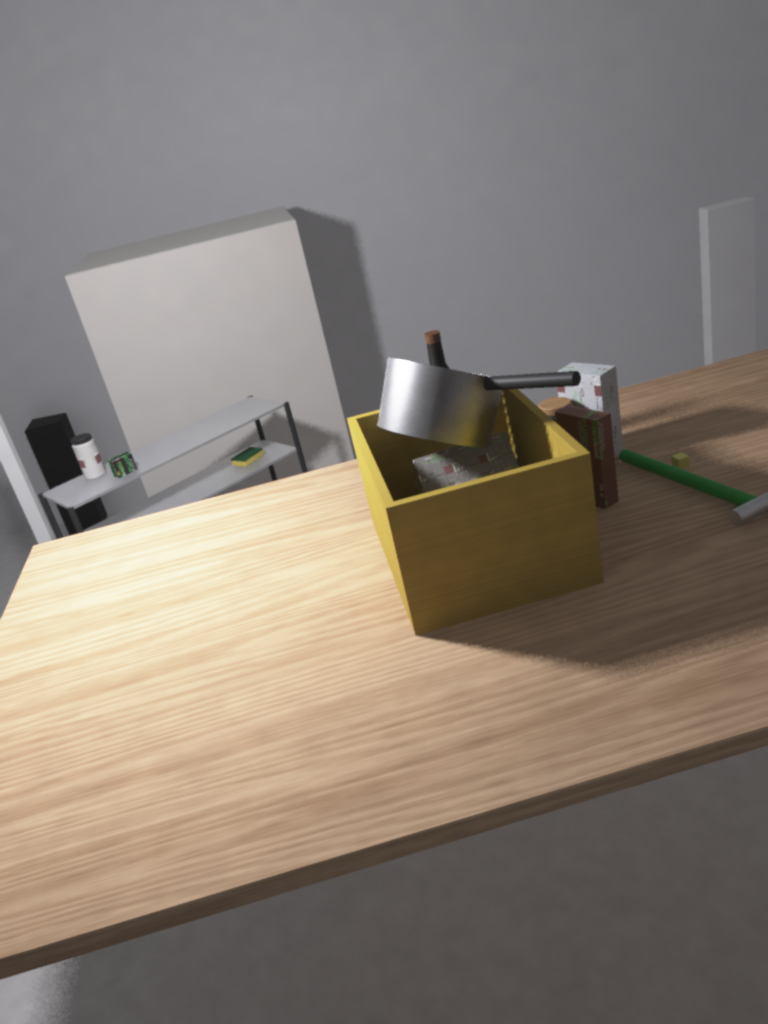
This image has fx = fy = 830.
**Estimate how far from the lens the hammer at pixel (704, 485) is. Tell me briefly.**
Approximately 1.43 meters.

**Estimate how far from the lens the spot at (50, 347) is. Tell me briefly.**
Approximately 4.00 meters.

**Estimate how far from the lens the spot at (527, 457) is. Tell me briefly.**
Approximately 1.46 meters.

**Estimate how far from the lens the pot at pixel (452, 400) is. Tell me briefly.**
Approximately 1.31 meters.

